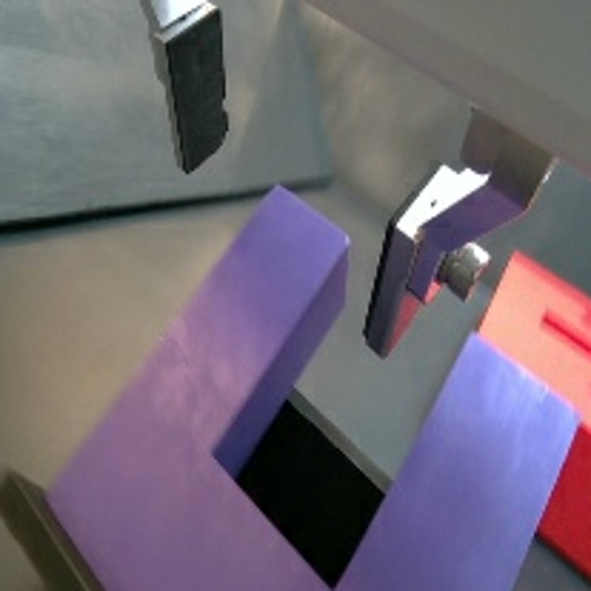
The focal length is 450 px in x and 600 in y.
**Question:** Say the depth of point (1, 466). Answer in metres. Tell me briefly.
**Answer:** The camera is separated from point (1, 466) by 0.144 meters.

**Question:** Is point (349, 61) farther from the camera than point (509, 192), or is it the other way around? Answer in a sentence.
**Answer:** Measured from the camera, the farther of point (349, 61) and point (509, 192) is point (349, 61).

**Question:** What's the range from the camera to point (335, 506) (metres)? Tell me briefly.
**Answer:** The z-distance from the camera to point (335, 506) is 0.148 meters.

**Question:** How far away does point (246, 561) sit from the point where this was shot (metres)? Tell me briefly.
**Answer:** Point (246, 561) appears at a camera distance of 0.103 meters.

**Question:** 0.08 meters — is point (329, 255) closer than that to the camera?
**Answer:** No

